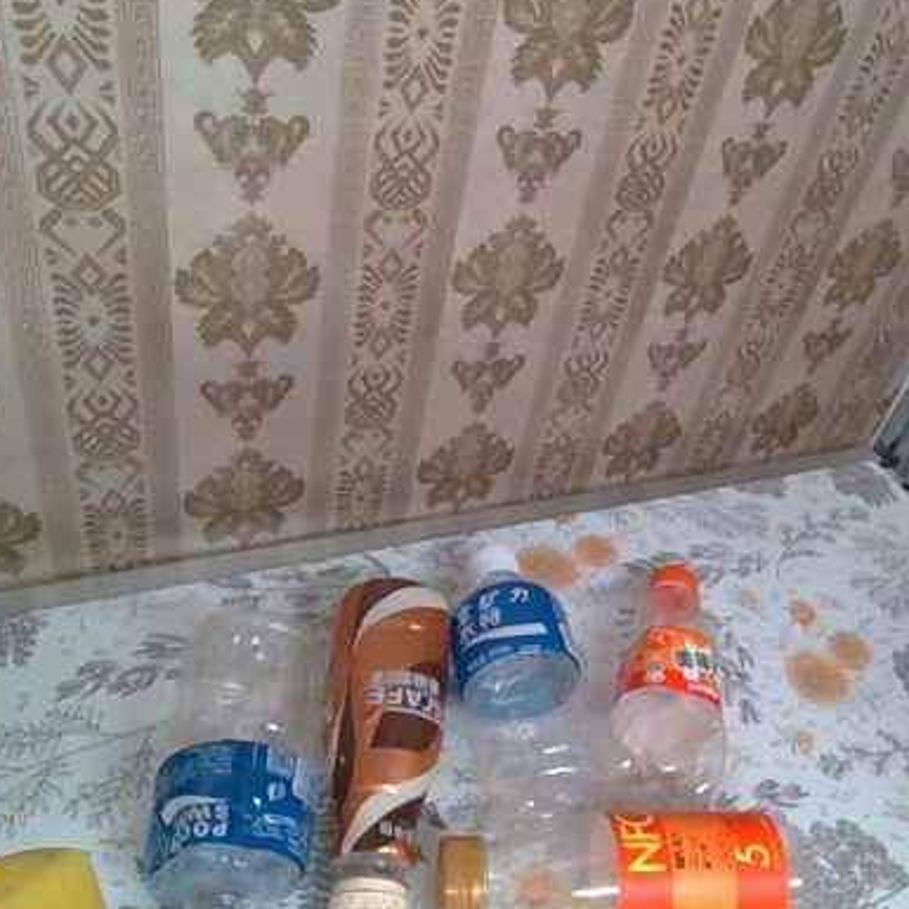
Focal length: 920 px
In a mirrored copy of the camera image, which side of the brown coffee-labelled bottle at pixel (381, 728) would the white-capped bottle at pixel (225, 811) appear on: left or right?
right
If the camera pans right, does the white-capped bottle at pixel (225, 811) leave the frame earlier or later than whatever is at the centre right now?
earlier
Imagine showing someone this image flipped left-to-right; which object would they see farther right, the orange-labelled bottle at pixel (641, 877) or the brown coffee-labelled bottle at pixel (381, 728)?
the brown coffee-labelled bottle
